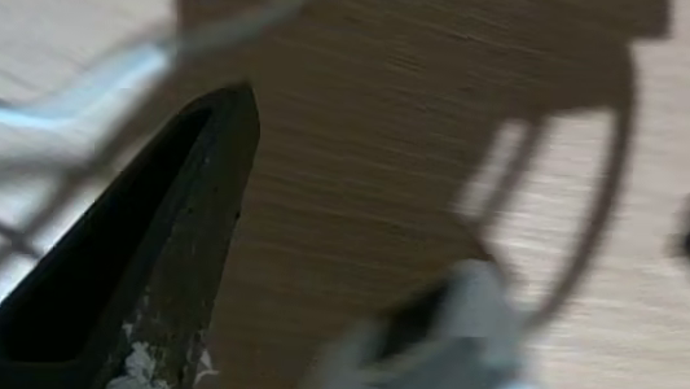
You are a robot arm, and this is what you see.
Which sits in front relative to the camera, the point at column 280, row 313 or the point at column 234, row 134?
the point at column 234, row 134
I'd like the distance from the camera to the point at column 588, row 256.
roughly 24.3 centimetres
From this vantage point, how far off is the point at column 293, row 293?
roughly 23.6 centimetres
